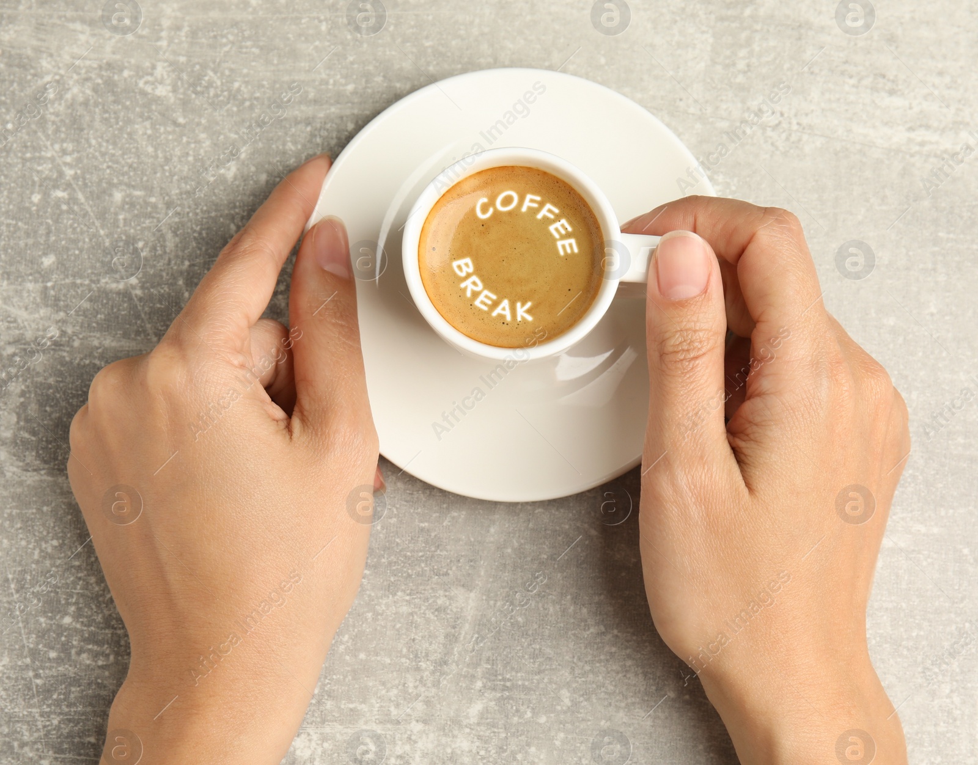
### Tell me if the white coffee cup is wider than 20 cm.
no

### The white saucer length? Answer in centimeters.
around 12.8 cm

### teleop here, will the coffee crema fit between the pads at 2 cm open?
no

